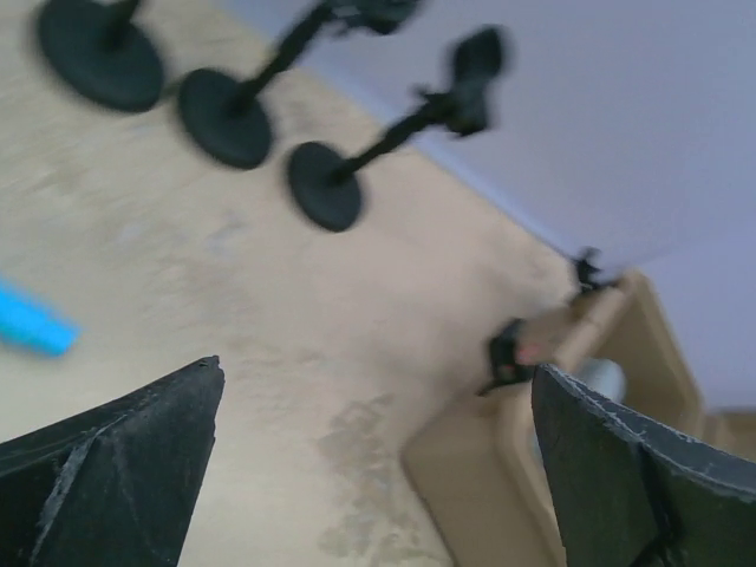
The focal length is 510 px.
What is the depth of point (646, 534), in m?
0.079
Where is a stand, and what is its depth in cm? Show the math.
Position in the image: (99, 52)
Edge pixels: (44, 56), (158, 56)
Size in the image = 158 - 44 = 114 px
Physical size ≈ 9.2 cm
Depth = focal length * physical size / size in the image = 510 * 9.2 / 114 = 41.2 cm
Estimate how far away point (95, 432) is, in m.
0.087
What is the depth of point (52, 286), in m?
0.367
